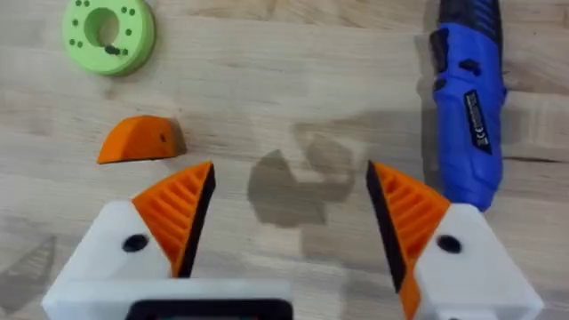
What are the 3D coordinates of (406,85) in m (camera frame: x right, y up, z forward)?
(0.109, 0.064, 0.299)

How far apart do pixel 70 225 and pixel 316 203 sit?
0.873 feet

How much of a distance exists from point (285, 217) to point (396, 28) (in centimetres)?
20.5

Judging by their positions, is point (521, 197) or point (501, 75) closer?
point (501, 75)

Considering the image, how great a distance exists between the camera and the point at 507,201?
0.959 feet

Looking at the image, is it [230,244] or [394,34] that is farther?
[230,244]

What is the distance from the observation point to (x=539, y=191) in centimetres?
28.8

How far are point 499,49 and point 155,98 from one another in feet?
1.028

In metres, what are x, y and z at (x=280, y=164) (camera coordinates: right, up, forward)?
(-0.008, -0.009, 0.317)

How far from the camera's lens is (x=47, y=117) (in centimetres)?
34.7

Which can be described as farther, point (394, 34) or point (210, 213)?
point (210, 213)

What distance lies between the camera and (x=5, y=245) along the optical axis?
0.361 m

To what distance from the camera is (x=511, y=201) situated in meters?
0.292

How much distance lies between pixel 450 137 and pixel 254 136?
0.569 feet

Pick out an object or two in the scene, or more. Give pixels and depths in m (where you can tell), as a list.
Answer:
- blue screwdriver (467,99): 0.256 m
- flat green ring (109,31)

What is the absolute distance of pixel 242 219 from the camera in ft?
1.065

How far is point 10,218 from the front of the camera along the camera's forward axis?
35.9cm

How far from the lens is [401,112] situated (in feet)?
0.987
